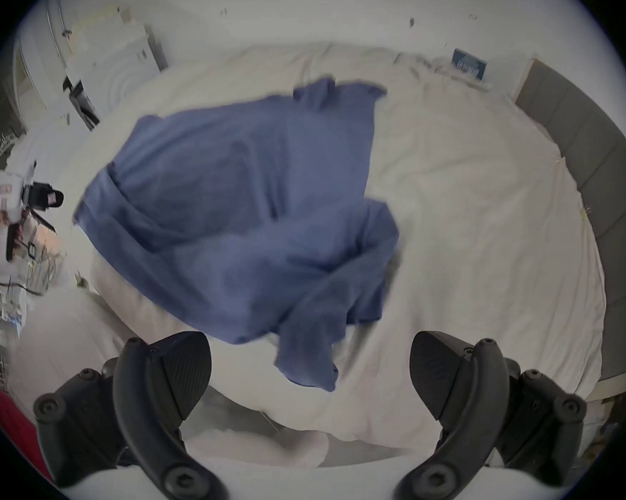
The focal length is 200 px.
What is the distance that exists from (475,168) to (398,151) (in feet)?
0.451

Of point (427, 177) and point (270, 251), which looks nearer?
point (270, 251)

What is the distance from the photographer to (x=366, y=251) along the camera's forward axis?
0.626 feet

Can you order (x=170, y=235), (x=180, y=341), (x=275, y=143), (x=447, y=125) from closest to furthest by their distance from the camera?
(x=180, y=341) → (x=170, y=235) → (x=275, y=143) → (x=447, y=125)

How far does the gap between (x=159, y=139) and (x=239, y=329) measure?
386 millimetres

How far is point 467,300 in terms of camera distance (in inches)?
6.83

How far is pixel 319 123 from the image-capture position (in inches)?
10.05

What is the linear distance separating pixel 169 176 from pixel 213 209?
12.2cm

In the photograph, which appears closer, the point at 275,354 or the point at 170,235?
the point at 275,354

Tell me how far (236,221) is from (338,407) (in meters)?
0.216

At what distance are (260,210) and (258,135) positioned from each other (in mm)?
134

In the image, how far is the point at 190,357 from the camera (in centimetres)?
6.8

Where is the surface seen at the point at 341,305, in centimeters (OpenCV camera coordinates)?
(2.4, 4.6, 16.4)

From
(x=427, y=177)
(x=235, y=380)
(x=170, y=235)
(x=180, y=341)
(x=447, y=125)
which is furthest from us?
(x=447, y=125)

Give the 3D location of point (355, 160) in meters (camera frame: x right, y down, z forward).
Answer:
(0.055, -0.113, 0.237)

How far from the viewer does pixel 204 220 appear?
0.217m

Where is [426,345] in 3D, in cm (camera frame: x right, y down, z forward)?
(5.2, 4.4, 7.8)

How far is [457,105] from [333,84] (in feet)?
0.999

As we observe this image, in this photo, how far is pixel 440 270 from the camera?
0.617 ft

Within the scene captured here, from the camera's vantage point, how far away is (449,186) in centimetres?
22.6

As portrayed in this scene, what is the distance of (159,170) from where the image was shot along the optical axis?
254 mm

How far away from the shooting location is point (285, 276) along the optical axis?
0.614 feet
